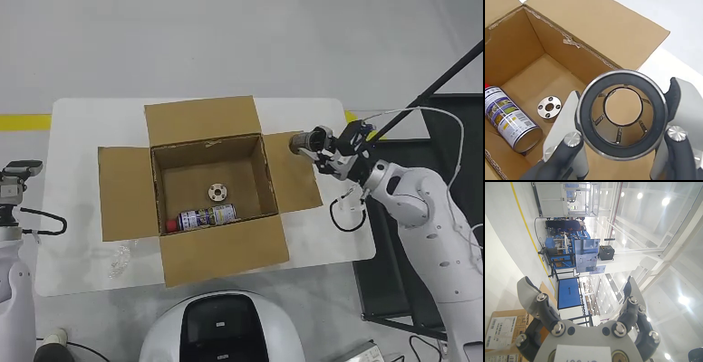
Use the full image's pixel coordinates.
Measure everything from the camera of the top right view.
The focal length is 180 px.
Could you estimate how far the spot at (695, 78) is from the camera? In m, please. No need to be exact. About 0.45m.
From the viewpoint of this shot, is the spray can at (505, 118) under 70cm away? Yes.
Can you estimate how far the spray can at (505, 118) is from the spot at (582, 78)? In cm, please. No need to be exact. About 19cm.
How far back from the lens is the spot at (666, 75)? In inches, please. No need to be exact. About 18in.
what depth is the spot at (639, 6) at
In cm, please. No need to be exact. About 160cm.
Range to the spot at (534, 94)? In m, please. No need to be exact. About 0.48m.
